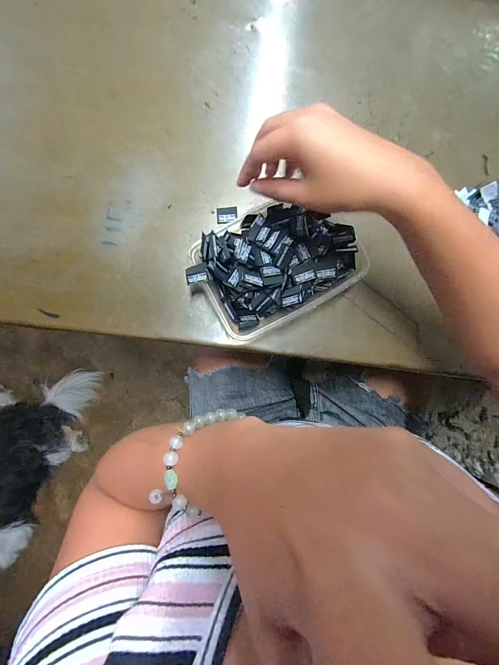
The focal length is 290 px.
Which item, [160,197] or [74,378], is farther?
[74,378]

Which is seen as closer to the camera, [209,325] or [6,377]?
[209,325]

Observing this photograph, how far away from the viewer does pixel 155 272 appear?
335 millimetres

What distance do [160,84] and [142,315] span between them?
28.2 centimetres

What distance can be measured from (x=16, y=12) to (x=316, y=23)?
0.36 metres

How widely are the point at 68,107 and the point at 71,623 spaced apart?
1.587 ft

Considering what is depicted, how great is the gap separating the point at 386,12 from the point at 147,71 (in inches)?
11.76

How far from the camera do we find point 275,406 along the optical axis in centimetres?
47.9

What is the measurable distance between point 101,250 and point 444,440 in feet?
2.60

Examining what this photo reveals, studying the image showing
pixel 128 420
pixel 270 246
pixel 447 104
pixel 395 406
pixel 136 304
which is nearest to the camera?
pixel 270 246

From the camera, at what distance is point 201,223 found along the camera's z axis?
346 millimetres

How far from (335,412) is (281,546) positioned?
0.39m

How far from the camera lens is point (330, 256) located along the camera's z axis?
1.006ft

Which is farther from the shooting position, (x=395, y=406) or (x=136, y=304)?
(x=395, y=406)

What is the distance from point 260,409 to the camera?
47.2 centimetres

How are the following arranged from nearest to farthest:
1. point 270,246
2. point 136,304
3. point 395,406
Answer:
point 270,246 → point 136,304 → point 395,406

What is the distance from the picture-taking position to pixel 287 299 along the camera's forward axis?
31.1cm

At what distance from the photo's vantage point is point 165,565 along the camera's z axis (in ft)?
0.54

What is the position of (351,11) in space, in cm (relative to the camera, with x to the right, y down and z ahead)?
(12.3, -38.8, 35.8)

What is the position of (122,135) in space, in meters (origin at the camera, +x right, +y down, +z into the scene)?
(-0.153, -0.236, 0.352)

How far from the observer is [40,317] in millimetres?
330

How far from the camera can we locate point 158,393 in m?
1.05

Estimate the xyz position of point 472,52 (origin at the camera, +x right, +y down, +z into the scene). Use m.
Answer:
(0.274, -0.343, 0.364)
